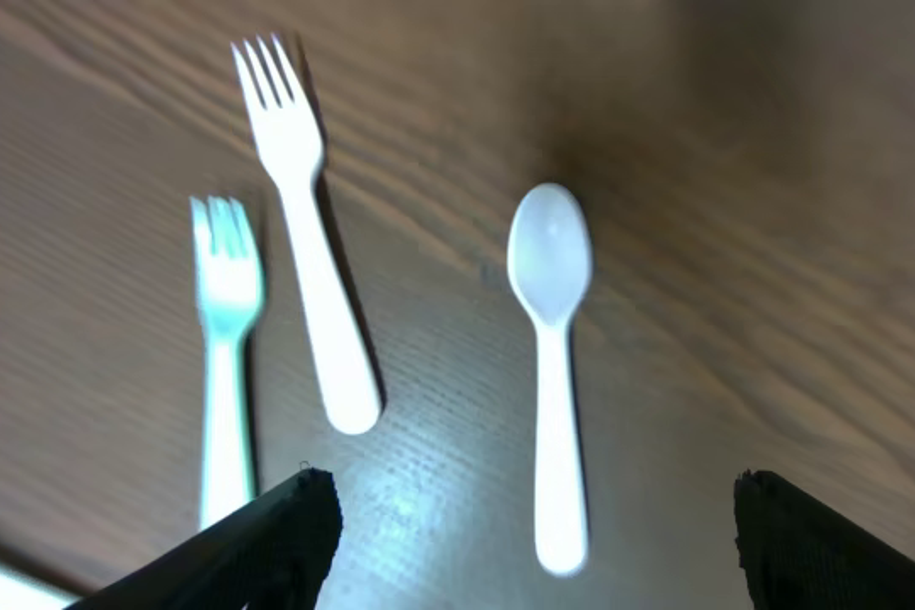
Input: Is 'go left' good advice for getting the gripper to the white fork near (280, 110), judging by the camera view?
Output: yes
Input: Hauling the spoon near (548, 239) over to the white fork near (280, 110), which side of the spoon near (548, 239) is the trailing side, left or right?
Output: right
Input: Scanning the photo from top to bottom, which of the spoon near (548, 239) or the white fork near (280, 110) would you reach last?
Output: the spoon
Input: If this photo were rotated 180 degrees, which would then sit nearer the bottom edge, the spoon near (548, 239) or the white fork near (280, 110)?
Output: the white fork
